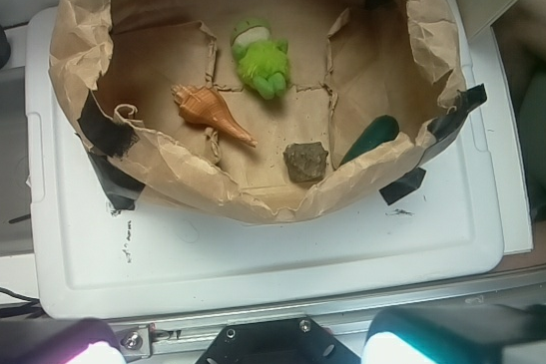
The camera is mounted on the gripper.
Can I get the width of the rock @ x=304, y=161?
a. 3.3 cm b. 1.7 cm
a
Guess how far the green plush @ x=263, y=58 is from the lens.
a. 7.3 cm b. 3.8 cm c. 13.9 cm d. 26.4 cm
d
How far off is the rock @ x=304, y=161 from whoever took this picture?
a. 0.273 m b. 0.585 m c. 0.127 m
a
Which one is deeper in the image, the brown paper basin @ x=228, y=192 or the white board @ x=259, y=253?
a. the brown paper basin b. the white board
b
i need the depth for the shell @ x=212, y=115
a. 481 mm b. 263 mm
b
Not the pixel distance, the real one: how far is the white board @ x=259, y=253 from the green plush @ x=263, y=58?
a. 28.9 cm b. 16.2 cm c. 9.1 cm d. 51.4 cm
b
